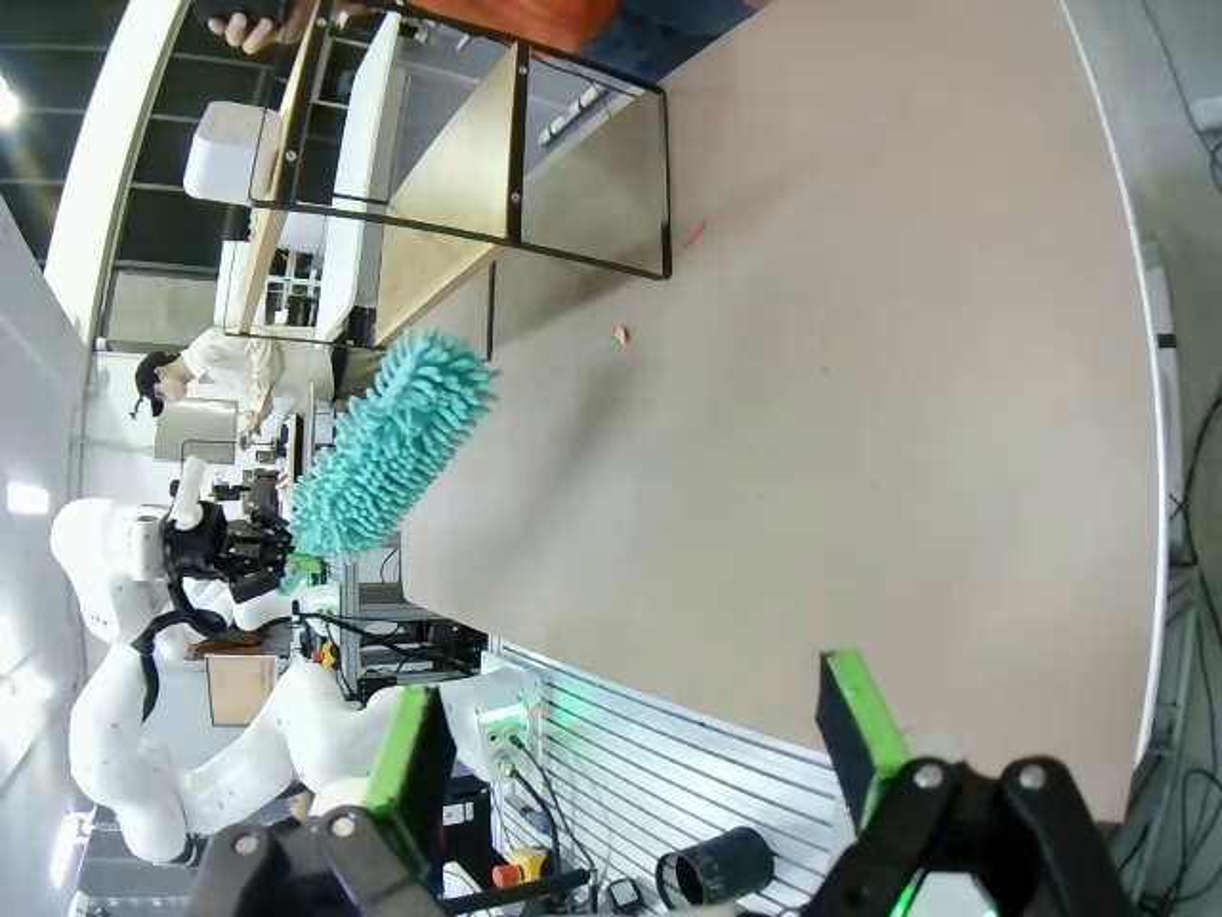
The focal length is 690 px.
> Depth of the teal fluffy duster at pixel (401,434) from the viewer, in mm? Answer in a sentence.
The camera sees the teal fluffy duster at pixel (401,434) at a depth of 593 millimeters.
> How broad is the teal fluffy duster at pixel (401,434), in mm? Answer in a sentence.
From the image, the width of the teal fluffy duster at pixel (401,434) is estimated at 107 millimeters.
